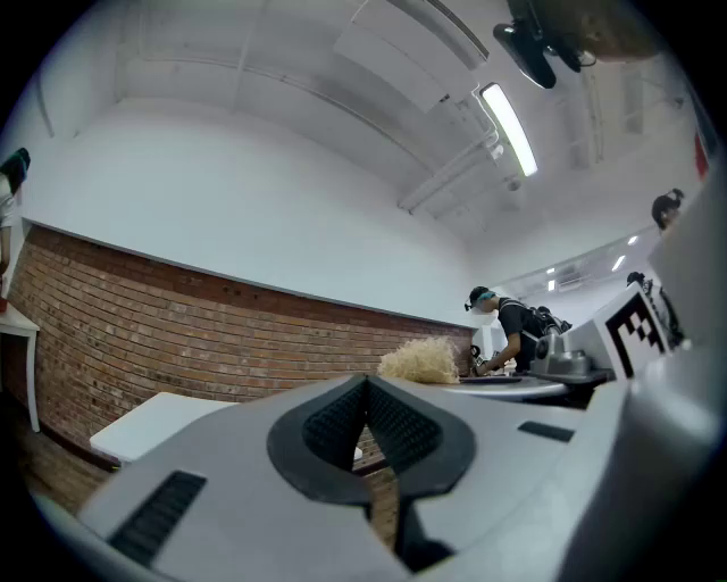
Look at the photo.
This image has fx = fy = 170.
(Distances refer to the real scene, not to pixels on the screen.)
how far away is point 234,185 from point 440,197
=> 2561 mm
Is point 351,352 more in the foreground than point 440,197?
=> yes
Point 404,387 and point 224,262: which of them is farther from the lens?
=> point 224,262
